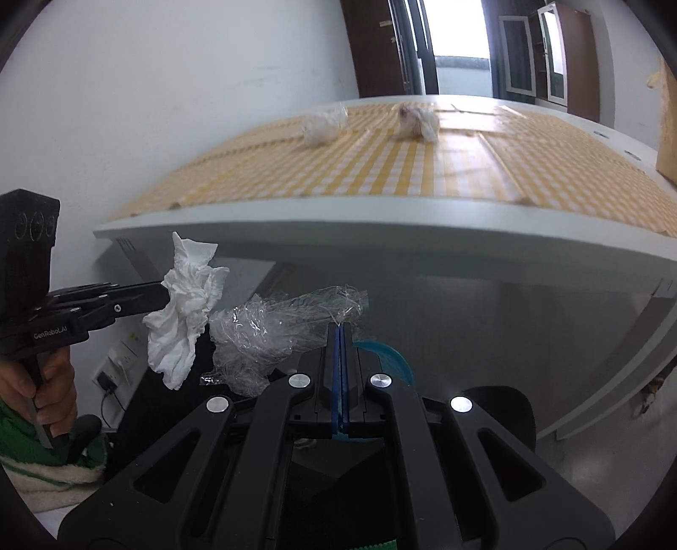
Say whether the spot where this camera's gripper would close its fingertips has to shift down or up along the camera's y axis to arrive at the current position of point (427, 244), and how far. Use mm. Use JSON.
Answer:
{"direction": "up", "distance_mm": 54}

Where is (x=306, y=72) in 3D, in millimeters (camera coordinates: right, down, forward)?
(-182, -1237, 1285)

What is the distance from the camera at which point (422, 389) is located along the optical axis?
2.443 ft

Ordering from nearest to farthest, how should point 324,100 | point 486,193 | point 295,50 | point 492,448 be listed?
point 492,448, point 486,193, point 295,50, point 324,100

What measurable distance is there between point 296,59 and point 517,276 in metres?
1.647

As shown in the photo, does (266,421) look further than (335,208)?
No

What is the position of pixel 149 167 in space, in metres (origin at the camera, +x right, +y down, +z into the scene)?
(-0.569, -0.310, 0.599)

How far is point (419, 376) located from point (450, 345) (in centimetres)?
17.0

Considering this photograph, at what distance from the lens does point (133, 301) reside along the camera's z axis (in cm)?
12.9

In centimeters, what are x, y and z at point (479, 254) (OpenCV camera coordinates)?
(10.1, -1.1, 16.4)

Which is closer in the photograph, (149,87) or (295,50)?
(149,87)

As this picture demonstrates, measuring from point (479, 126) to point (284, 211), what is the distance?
15.60 inches

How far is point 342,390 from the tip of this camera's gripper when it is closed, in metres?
0.053

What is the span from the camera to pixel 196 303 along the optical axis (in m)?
0.155

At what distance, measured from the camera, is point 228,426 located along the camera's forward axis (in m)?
0.056

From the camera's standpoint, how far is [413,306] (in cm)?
102.0

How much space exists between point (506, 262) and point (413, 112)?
10.34 inches

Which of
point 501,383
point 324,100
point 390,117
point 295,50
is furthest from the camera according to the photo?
point 324,100

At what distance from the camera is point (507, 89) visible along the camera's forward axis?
2.071 meters

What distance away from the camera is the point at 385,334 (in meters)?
0.947

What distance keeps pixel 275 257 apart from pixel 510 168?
0.256 meters

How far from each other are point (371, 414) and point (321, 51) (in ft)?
6.850

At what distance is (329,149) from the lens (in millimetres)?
339

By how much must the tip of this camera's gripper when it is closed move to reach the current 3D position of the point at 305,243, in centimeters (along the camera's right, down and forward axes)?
(-2.6, -5.8, 8.4)

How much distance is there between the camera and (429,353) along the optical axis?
84.1 cm

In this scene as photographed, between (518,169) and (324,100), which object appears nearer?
(518,169)

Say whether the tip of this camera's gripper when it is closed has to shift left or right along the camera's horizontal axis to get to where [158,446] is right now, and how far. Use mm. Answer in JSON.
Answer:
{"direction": "left", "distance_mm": 44}
